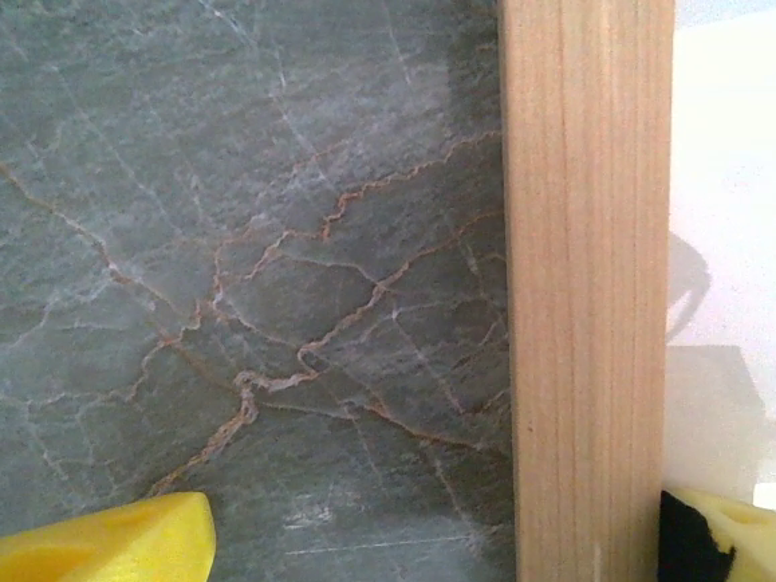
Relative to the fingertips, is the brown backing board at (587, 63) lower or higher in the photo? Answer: higher
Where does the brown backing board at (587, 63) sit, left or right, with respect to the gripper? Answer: right
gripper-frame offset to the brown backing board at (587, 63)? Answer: right by 22 mm, up by 73 mm, forward by 14 mm
